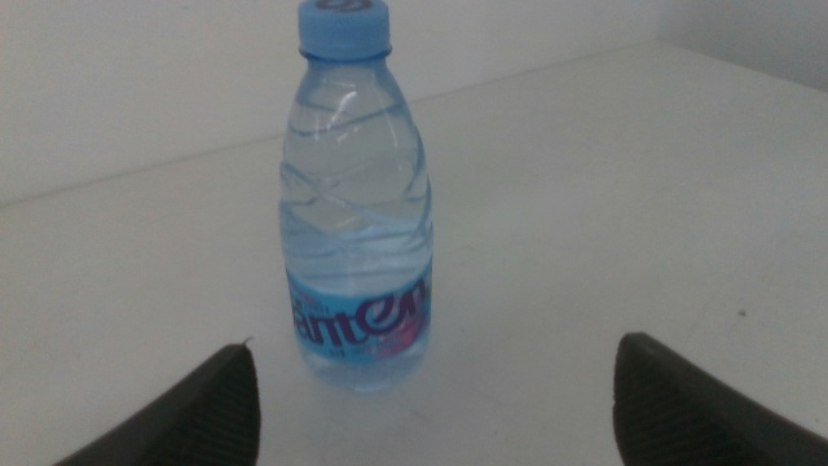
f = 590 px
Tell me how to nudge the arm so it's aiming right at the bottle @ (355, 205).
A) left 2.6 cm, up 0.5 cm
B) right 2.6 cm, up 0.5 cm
A) left 2.6 cm, up 0.5 cm
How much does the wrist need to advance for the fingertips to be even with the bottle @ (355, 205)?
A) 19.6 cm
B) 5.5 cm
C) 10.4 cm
C) 10.4 cm
